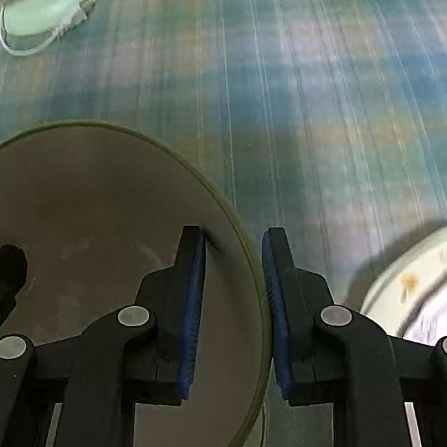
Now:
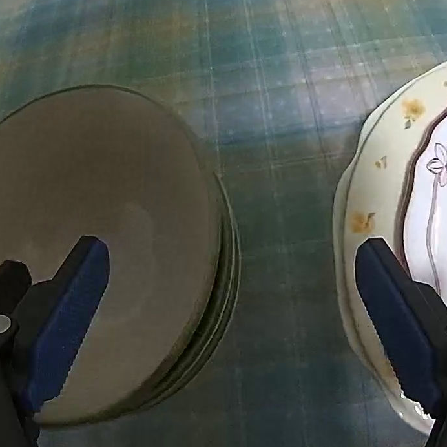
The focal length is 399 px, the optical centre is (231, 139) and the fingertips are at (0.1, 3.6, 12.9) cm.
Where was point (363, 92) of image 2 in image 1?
[369, 238]
